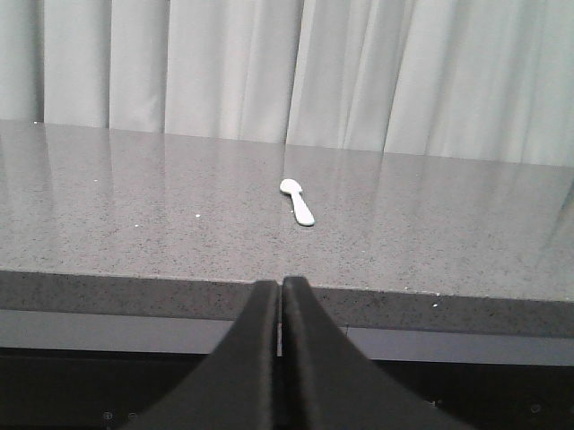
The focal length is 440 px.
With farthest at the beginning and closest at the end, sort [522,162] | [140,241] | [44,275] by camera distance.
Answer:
1. [522,162]
2. [140,241]
3. [44,275]

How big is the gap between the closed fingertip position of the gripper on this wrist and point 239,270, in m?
0.30

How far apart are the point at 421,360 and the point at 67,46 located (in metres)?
0.88

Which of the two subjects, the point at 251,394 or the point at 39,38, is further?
the point at 39,38

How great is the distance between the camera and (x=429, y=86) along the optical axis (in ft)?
3.20

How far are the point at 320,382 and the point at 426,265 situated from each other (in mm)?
425

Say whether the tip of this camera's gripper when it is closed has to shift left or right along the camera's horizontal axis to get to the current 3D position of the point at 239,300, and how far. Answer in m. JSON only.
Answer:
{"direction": "left", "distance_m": 0.035}

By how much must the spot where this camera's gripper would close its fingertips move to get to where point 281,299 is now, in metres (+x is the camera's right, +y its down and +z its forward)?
(0.001, -0.004, -0.009)

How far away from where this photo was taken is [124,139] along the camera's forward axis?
0.89 m

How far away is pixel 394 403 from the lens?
65 millimetres

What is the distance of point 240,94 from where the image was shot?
977 mm

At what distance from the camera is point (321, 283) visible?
41.0cm

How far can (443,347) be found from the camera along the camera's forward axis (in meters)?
0.45

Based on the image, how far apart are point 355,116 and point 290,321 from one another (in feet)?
3.07

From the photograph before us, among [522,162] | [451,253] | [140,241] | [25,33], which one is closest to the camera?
[140,241]

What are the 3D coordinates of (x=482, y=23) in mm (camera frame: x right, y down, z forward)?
(442, -372, 966)

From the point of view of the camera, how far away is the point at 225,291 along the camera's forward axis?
1.322ft

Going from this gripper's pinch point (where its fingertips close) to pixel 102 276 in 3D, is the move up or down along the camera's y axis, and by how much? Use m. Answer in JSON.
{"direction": "down", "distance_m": 0.041}

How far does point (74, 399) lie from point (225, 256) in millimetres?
202

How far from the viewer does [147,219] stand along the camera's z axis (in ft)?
1.69

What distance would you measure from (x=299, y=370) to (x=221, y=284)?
0.32m

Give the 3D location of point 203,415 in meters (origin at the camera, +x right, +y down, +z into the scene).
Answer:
(-0.010, 0.030, 0.061)

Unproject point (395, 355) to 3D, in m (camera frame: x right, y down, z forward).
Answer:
(0.120, 0.161, 0.449)

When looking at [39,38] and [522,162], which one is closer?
[39,38]

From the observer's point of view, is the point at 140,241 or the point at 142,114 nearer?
the point at 140,241

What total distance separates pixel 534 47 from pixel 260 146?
2.122 feet

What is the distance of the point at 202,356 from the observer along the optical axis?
0.44 metres
